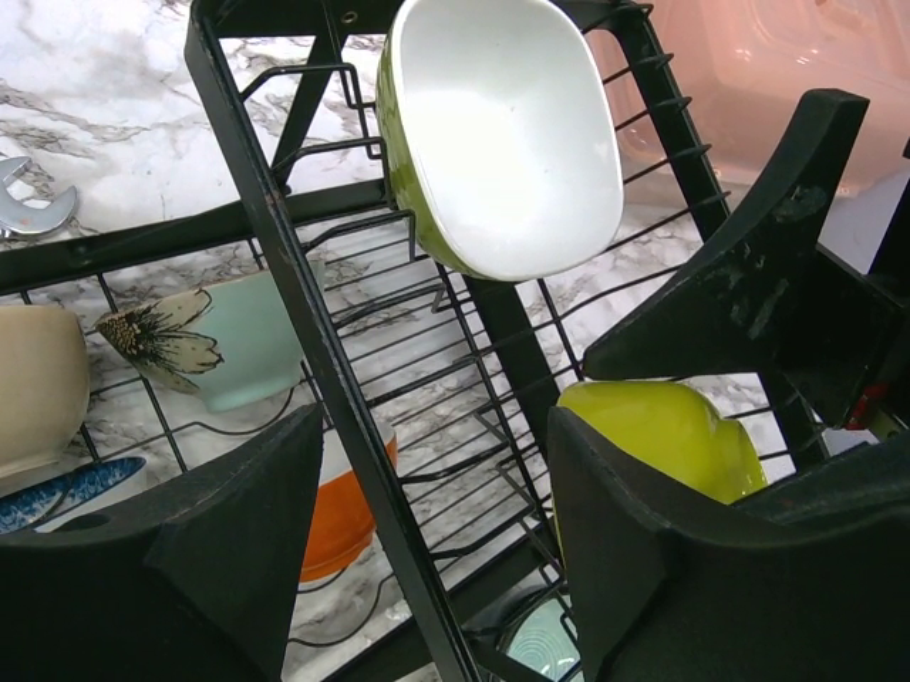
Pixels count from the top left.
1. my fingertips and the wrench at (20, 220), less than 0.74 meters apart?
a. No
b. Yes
b
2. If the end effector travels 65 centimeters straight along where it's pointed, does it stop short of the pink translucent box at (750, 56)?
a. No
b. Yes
a
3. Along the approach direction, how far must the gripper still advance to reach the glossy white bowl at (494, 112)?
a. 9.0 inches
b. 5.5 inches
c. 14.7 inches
b
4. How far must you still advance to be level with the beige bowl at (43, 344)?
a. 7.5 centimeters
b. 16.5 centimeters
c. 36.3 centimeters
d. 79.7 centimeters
a
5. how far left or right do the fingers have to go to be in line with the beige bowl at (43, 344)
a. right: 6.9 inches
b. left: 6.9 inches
b
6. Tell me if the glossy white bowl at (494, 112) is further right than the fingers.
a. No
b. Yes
b
